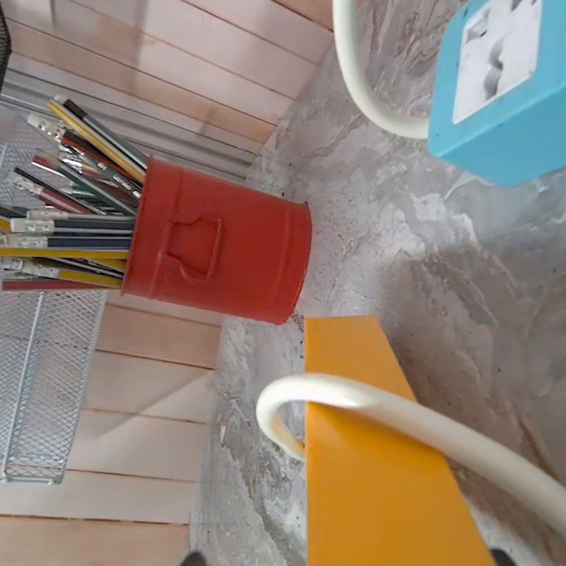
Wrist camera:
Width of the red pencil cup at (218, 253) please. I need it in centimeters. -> ~11.0 centimeters
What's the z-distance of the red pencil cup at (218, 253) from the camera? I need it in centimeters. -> ~32.1 centimeters
